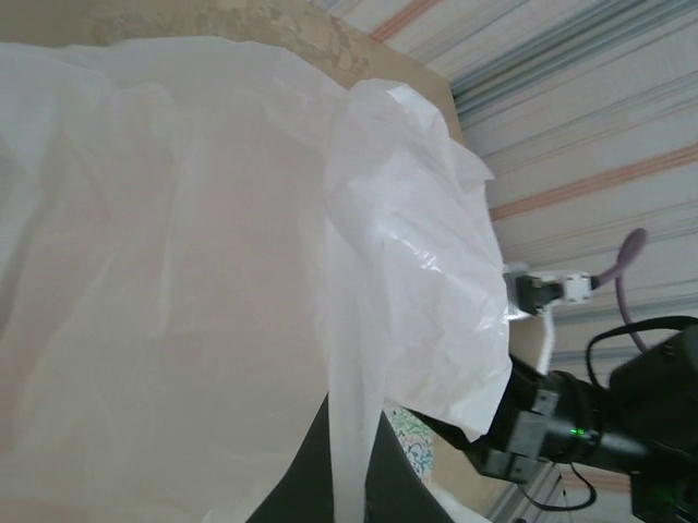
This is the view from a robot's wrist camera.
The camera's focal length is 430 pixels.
Prompt: For the spot at pixel (540, 102) and the spot at pixel (21, 93), which is farther from the camera?
Response: the spot at pixel (540, 102)

Prompt: is the spot at pixel (146, 251) closer than 30 in to the camera
Response: yes

Prompt: Pick the nearer of the spot at pixel (521, 287) and the spot at pixel (284, 116).
Response: the spot at pixel (521, 287)

Prompt: how far away is the spot at pixel (267, 365) from the spot at pixel (157, 184)
Response: 6.7 in

Prompt: What's the as-the-crow-flies distance from the spot at pixel (21, 93) to the spot at pixel (540, 102)?
Response: 30.9 in

Prompt: How far is it from the spot at pixel (521, 287) over to the spot at pixel (146, 251)?
Response: 10.2 in

Prompt: i need the depth for the spot at pixel (267, 365)
Response: 14.1 in

